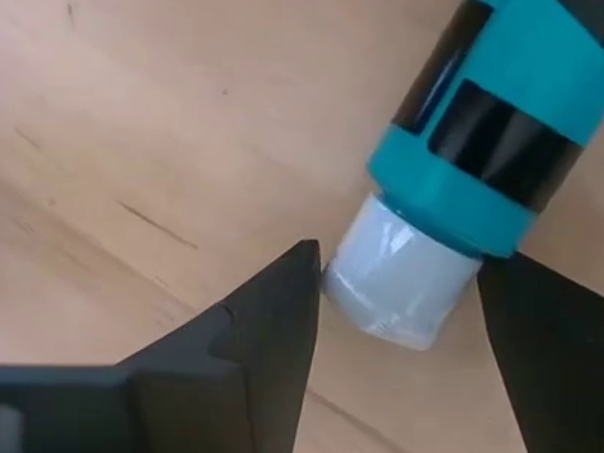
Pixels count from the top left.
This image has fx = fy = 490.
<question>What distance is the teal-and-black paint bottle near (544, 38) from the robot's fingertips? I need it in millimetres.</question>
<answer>58 millimeters</answer>
